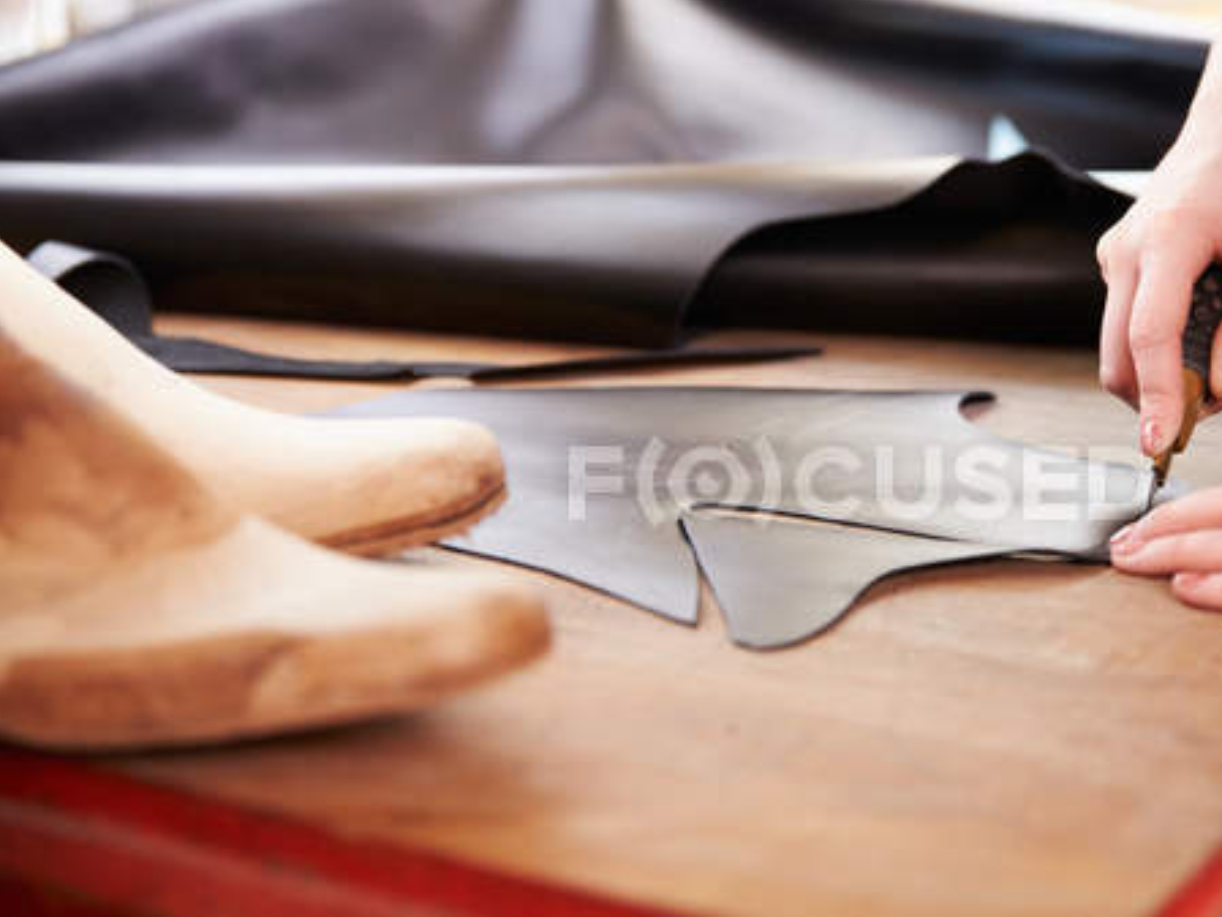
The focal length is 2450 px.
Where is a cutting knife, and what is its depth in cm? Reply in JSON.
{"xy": [1198, 357], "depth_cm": 86.7}
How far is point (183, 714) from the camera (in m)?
0.603
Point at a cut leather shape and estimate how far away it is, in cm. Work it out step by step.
Location: (766, 463)
Endpoints: (347, 414), (1152, 485)
Size in the image = √((1152 − 347)² + (485 − 414)²) = 808 px
True size ≈ 29.6 cm
Depth = focal length × true size ÷ size in the image = 2450 × 29.6 ÷ 808 = 89.8 cm
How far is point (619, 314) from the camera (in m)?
1.180
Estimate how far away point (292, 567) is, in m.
0.628
